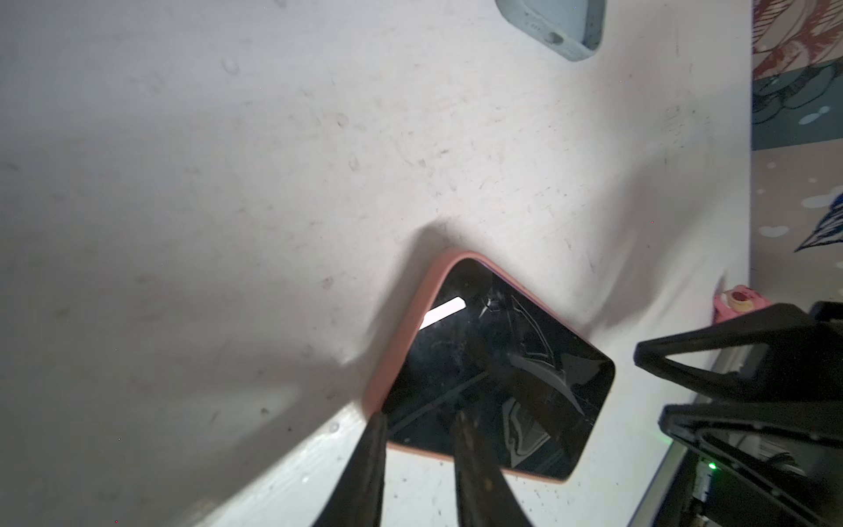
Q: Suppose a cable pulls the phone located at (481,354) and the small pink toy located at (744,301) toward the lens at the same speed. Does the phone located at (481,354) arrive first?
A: yes
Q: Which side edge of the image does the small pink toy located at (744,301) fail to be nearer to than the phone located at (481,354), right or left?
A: left
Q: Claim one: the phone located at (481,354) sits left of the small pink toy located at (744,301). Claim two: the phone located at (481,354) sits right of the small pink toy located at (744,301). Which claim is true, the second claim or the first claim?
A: the first claim
